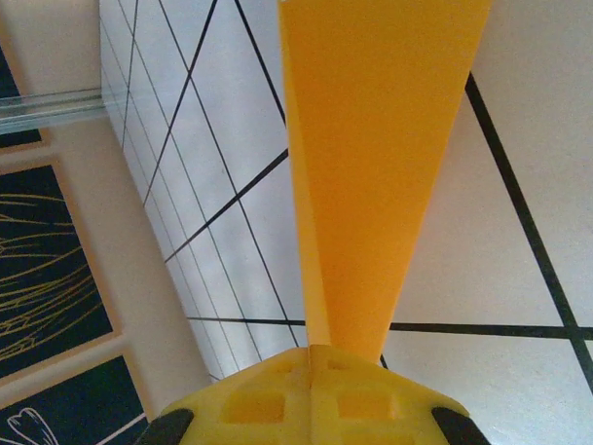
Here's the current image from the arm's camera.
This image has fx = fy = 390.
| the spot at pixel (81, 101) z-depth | 67.6 cm |
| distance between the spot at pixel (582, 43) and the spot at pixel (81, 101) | 75.7 cm |
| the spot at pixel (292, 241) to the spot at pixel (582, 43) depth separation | 15.2 cm |
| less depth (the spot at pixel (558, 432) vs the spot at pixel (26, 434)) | The spot at pixel (558, 432) |
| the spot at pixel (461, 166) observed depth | 12.2 cm |
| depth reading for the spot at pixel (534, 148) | 10.2 cm |
